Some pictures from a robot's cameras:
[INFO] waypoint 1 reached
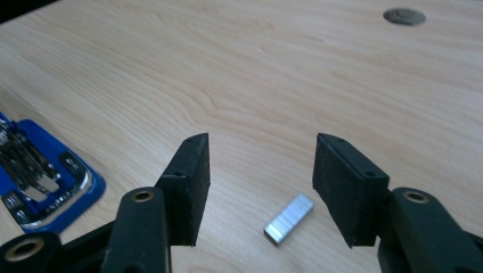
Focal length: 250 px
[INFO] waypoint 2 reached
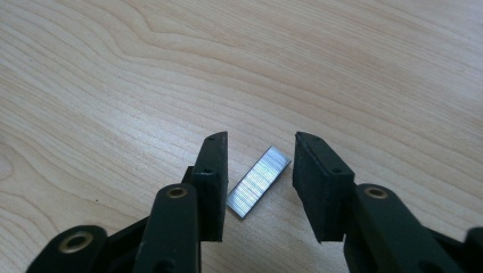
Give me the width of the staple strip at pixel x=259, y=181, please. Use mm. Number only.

13

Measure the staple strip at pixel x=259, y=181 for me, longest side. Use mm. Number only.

35

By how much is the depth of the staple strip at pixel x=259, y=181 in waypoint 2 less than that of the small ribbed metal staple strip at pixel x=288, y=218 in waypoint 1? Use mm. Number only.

43

